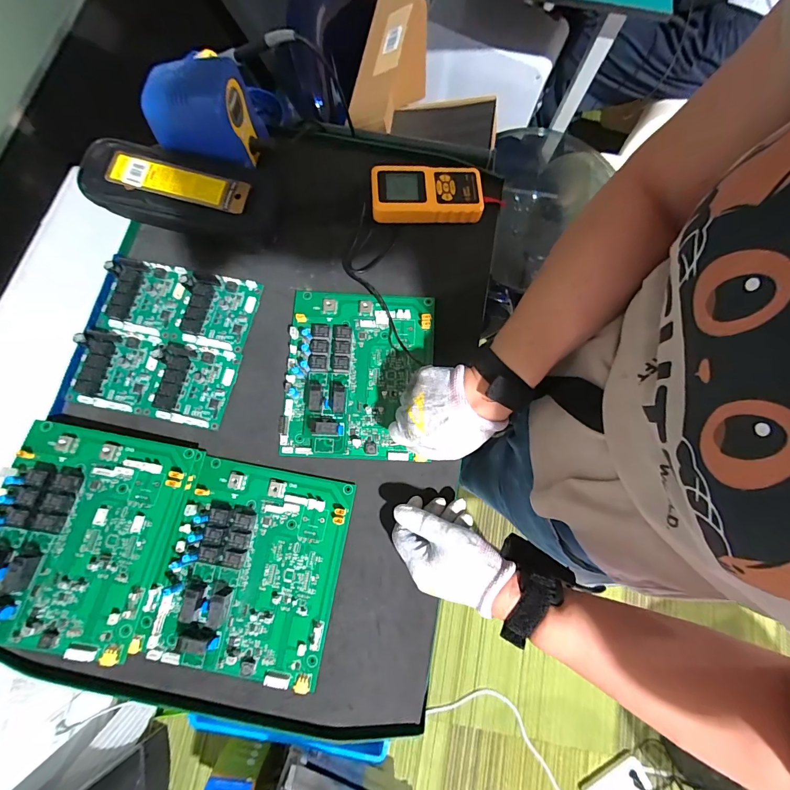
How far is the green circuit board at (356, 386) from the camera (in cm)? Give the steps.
Edge pixels: (356, 293), (356, 459)
True size ≈ 19.2 cm
Apparent size = 459 - 293 = 166 px
Focal length ≈ 380 px
Distance = focal length · true size / apparent size = 380 · 19.2 / 166 = 44.0 cm
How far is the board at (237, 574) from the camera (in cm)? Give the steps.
Edge pixels: (267, 468), (225, 675)
True size ≈ 21.8 cm
Apparent size = √((267 - 225)² + (675 - 468)²) = 211 px
Distance = focal length · true size / apparent size = 380 · 21.8 / 211 = 39.3 cm
